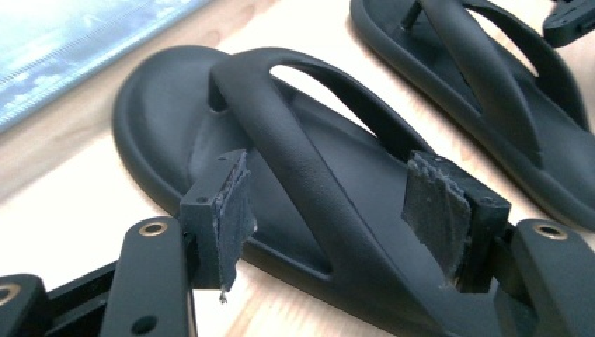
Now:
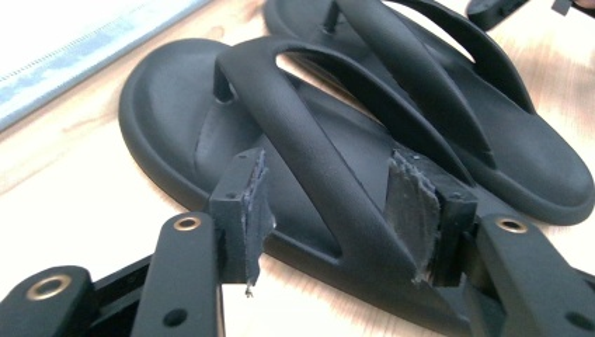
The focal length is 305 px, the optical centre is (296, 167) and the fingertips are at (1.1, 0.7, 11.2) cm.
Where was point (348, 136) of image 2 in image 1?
[342, 148]
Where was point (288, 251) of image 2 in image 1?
[277, 264]
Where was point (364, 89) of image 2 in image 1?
[359, 103]
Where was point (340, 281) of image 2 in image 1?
[330, 296]
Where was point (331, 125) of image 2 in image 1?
[325, 136]
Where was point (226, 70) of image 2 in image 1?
[219, 81]
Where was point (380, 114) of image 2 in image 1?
[375, 127]
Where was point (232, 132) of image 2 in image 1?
[226, 143]
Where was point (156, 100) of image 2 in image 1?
[150, 110]
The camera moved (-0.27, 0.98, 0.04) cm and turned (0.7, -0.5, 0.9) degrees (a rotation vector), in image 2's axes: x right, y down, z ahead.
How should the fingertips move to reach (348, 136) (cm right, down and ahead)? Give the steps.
In image 1: (342, 148)
Lens distortion: small
Without the rotation = (342, 148) rotated by (-0.7, 0.5, -0.9) degrees = (344, 151)
Disparity in y = 151 - 136 = 15 px
Pixels from centre = 151 - 167 = -16 px
Depth = (focal length * move down - pixels from centre * move ahead) / disparity = (305 * 0.98 - (-16) * 0.04) / 15 = (298.9 - (-0.64)) / 15 = 299.54 / 15 = 20.0 cm
Right of the camera = (x - centre x) * depth / focal length = (348 - 296) * 20.0 / 305 = 3.4 cm
Down from the camera = (y - centre y) * depth / focal length = (136 - 167) * 20.0 / 305 = -2.0 cm
From the fingertips = (right, down, depth) - fingertips = (3.4, -2.0, 20.0) - (1.1, 0.7, 11.2) = (2.3, -2.7, 8.8) cm
Between the fingers? no
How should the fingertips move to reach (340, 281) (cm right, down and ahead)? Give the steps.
In image 1: (330, 296)
Lens distortion: small
Without the rotation = (330, 296) rotated by (-0.7, 0.5, -0.9) degrees = (335, 300)
Disparity in y = 300 - 281 = 19 px
Pixels from centre = 300 - 167 = 133 px
Depth = (focal length * move down - pixels from centre * move ahead) / disparity = (305 * 0.98 - 133 * 0.04) / 19 = (298.9 - 5.32) / 19 = 293.58 / 19 = 15.5 cm
Right of the camera = (x - centre x) * depth / focal length = (340 - 296) * 15.5 / 305 = 2.2 cm
Down from the camera = (y - centre y) * depth / focal length = (281 - 167) * 15.5 / 305 = 5.8 cm
From the fingertips = (right, down, depth) - fingertips = (2.2, 5.8, 15.5) - (1.1, 0.7, 11.2) = (1.1, 5.1, 4.3) cm
Between the fingers? no
